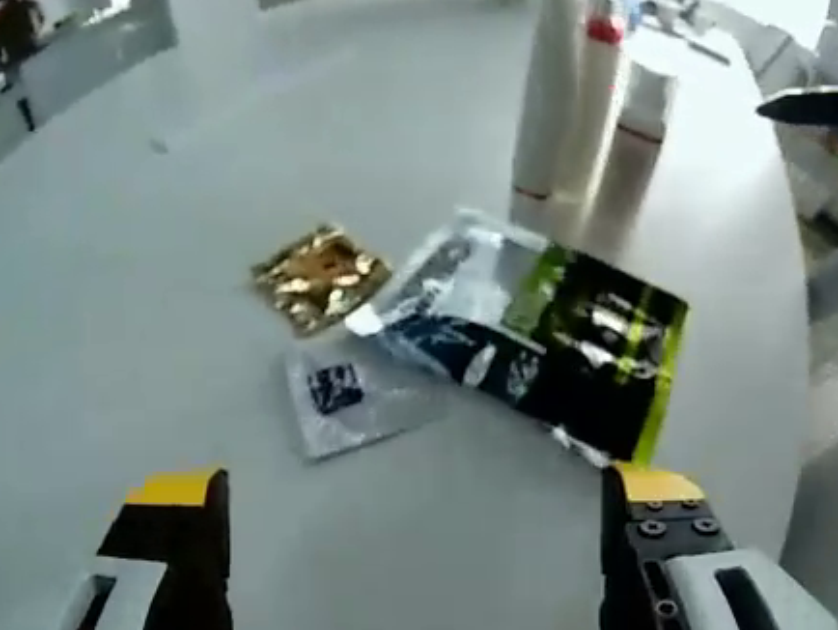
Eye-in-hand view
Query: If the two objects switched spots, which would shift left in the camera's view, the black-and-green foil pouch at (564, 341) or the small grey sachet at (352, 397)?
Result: the black-and-green foil pouch
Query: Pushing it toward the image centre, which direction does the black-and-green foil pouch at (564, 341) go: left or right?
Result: left
